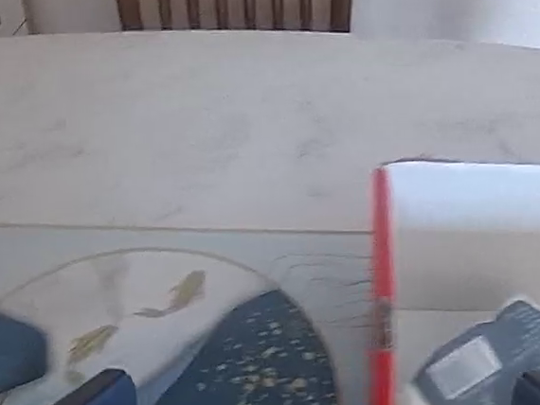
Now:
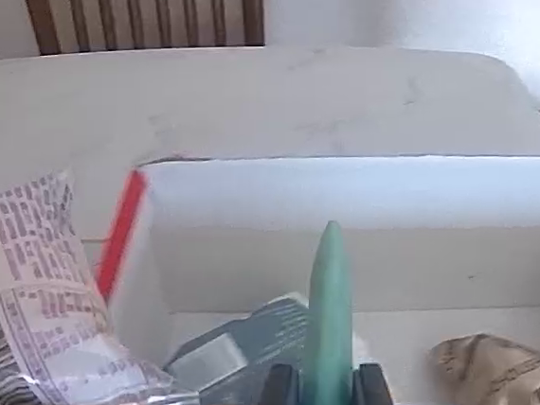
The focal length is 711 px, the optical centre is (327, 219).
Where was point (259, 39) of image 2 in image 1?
[345, 23]
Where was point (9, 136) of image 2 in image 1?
[151, 115]
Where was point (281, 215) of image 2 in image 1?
[513, 219]
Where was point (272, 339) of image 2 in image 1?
[519, 342]
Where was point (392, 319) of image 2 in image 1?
out of view
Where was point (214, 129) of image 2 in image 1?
[374, 120]
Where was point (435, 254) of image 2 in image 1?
out of view
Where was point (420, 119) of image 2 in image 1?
out of view
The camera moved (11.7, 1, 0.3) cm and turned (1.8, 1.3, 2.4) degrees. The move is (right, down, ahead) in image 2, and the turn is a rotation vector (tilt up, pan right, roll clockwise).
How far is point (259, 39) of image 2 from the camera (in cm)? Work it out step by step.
Same point in image 1: (345, 23)
Lens distortion: too large to triangulate
Estimated depth ≈ 128.4 cm
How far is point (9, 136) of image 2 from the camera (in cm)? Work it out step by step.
Same point in image 1: (151, 115)
Lens distortion: too large to triangulate
Estimated depth ≈ 58.7 cm
